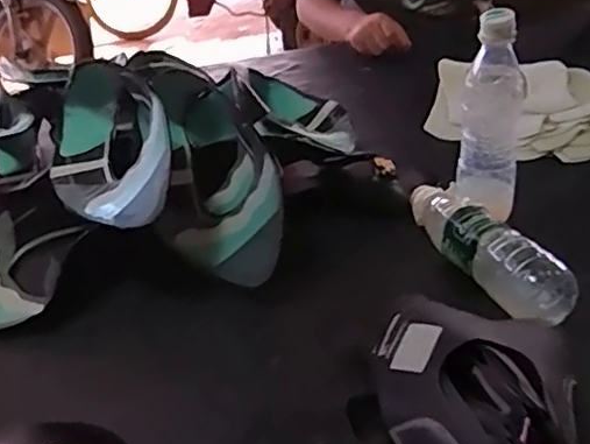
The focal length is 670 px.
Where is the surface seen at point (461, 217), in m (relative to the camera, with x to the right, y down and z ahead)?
(0.165, -0.005, 0.661)

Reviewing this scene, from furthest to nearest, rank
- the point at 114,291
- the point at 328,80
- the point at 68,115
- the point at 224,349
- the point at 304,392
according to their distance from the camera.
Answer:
the point at 328,80, the point at 68,115, the point at 114,291, the point at 224,349, the point at 304,392

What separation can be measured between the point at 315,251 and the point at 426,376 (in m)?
0.25

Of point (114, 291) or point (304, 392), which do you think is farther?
point (114, 291)

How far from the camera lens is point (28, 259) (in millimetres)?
715

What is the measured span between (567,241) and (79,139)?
561mm

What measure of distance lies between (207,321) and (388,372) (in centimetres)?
18.6

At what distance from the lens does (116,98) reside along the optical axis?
805 mm

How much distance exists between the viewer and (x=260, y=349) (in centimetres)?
59.3

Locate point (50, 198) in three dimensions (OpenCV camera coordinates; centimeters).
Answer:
(-26.7, -2.6, 73.7)

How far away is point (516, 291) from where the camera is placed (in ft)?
1.94

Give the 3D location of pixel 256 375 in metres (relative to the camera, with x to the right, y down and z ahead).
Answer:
(-0.032, 0.128, 0.560)

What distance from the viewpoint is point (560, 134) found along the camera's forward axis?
2.915ft

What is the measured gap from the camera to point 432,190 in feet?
2.40

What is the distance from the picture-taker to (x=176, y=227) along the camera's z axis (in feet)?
2.29

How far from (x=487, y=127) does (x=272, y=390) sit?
1.186 ft

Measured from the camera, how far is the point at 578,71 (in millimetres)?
1035

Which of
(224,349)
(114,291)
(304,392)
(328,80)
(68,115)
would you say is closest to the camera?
(304,392)

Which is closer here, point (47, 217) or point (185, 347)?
point (185, 347)

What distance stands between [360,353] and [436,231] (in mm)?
185

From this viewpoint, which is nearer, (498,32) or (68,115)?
(498,32)

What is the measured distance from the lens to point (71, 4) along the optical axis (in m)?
2.65

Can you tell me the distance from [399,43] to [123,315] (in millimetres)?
761
